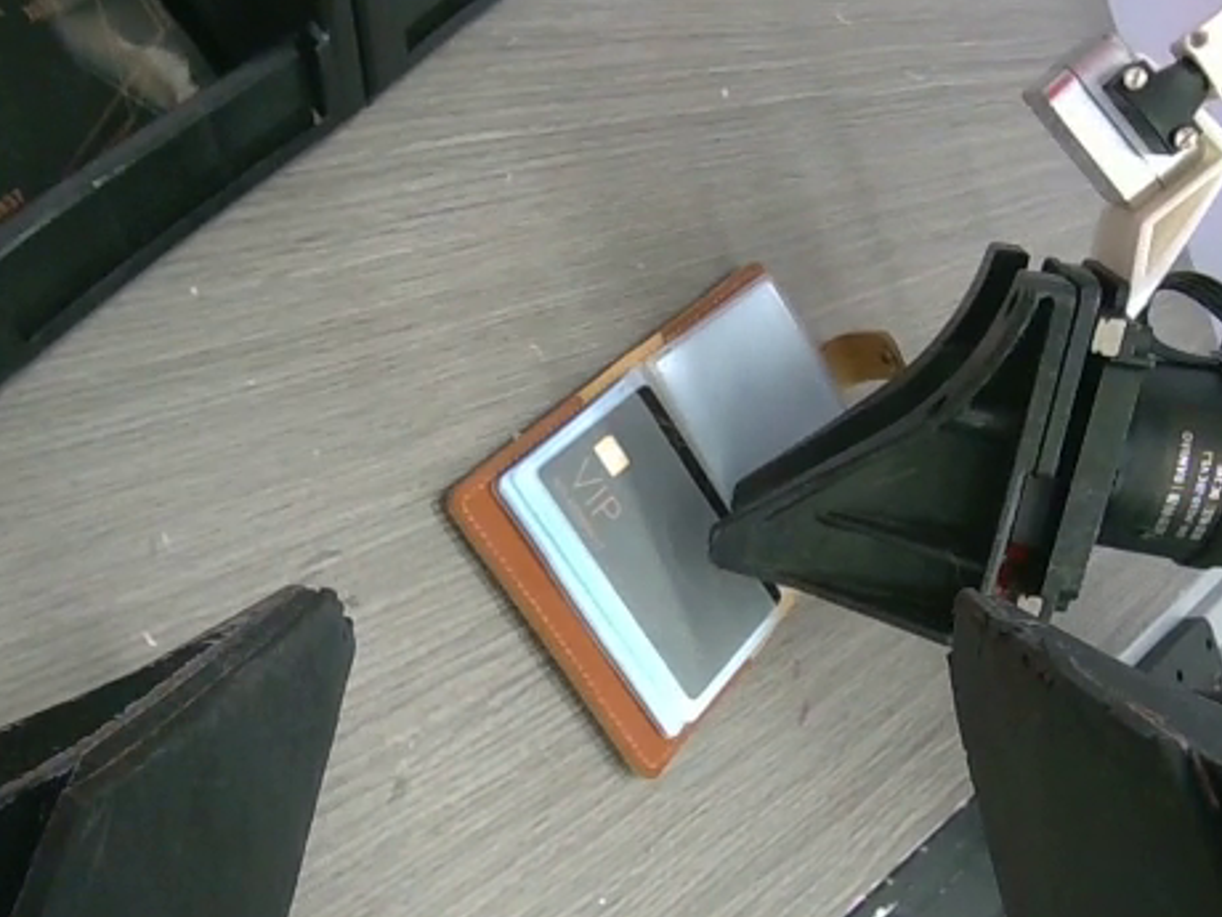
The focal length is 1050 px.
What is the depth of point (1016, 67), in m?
0.546
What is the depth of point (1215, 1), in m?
0.619
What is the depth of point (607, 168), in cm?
34.9
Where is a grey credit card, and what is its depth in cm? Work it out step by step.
Location: (641, 503)
Edges: (593, 429), (737, 650)
Size in the image = √((737 - 593)² + (650 - 429)²) = 264 px
Real size ≈ 8.3 cm
Distance from the camera = focal length × real size / size in the image = 1050 × 8.3 / 264 = 33.0 cm
